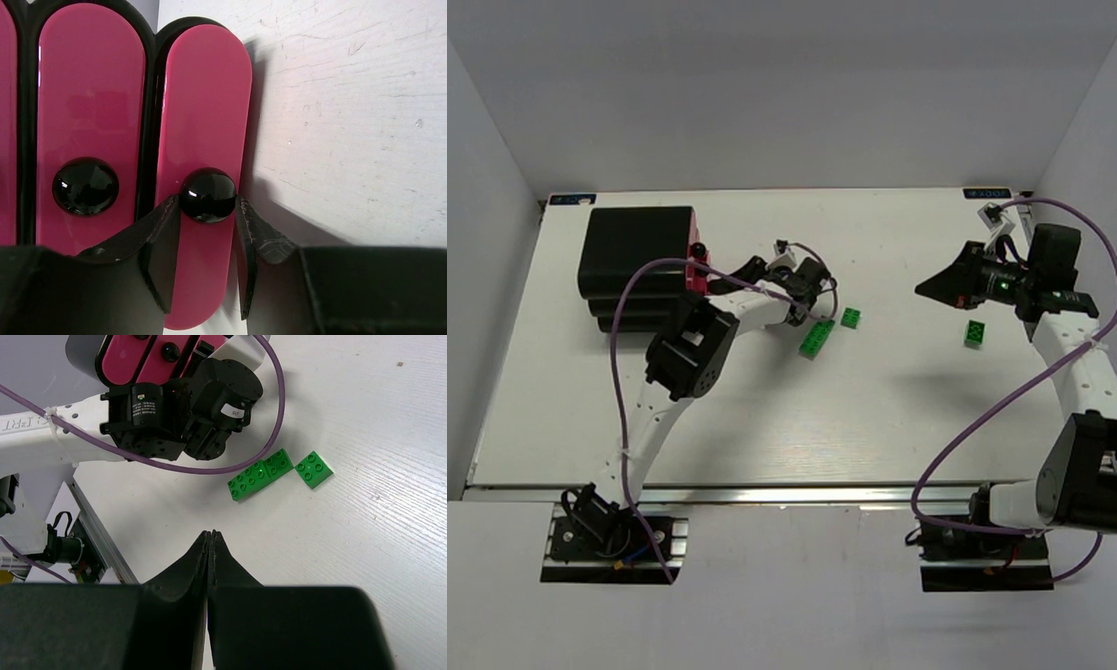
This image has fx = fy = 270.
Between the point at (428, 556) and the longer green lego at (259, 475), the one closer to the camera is the point at (428, 556).
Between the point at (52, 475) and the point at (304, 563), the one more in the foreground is the point at (304, 563).
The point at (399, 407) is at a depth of 11.8 inches.
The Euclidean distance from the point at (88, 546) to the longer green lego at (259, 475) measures 19.4 inches.
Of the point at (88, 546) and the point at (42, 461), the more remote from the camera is the point at (88, 546).
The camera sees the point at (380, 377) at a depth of 12.6 inches.
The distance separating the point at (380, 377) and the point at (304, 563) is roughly 9.4 inches.
